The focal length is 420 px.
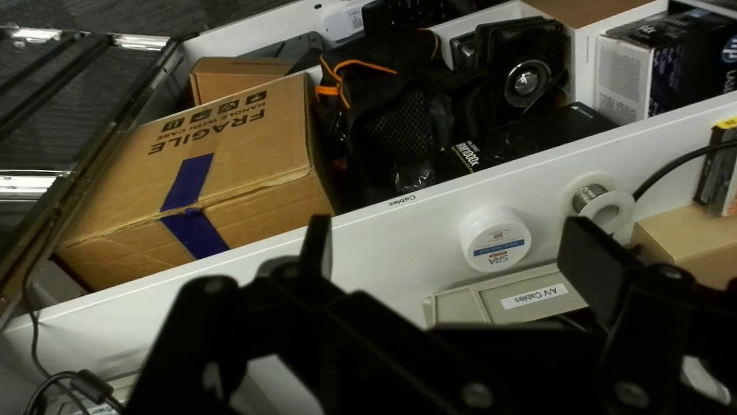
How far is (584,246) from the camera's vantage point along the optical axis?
138 millimetres

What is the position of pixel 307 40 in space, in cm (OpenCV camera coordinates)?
(-15.9, -42.5, 107.0)

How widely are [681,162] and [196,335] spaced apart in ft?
1.44

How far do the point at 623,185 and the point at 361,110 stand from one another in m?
0.30

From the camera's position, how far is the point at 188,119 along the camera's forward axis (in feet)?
2.20

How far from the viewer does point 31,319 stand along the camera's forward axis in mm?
415

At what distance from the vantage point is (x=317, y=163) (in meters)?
0.49

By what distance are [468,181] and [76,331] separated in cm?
41.2

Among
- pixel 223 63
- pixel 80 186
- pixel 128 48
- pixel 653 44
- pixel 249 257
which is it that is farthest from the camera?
pixel 128 48

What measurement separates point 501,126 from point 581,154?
0.711 ft

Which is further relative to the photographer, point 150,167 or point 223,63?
point 223,63

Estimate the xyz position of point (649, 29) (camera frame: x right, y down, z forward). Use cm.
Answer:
(32.4, -20.8, 49.2)

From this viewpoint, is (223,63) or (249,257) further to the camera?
(223,63)

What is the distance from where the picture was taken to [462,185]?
1.250ft

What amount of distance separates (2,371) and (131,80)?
23.99 inches

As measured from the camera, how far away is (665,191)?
1.375 ft

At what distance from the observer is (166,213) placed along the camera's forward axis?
48.0 cm

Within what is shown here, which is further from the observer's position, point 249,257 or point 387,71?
point 387,71

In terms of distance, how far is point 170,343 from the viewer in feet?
0.28

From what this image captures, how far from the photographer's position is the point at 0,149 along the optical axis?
59.6cm

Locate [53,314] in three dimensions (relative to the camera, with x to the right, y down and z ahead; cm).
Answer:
(-30.8, 10.3, 41.1)

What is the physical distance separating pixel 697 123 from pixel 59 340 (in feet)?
2.12

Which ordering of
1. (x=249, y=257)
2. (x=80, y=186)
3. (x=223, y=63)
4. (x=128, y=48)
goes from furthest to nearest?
1. (x=128, y=48)
2. (x=223, y=63)
3. (x=80, y=186)
4. (x=249, y=257)
